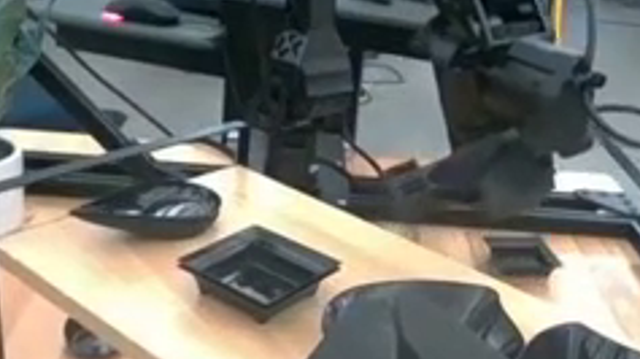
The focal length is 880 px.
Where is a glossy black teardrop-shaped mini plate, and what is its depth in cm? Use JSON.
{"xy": [166, 209], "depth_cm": 51.2}
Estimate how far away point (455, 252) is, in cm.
86.0
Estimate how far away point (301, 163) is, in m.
0.893
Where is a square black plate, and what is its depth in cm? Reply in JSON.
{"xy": [255, 268], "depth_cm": 45.9}
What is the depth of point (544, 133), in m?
0.704
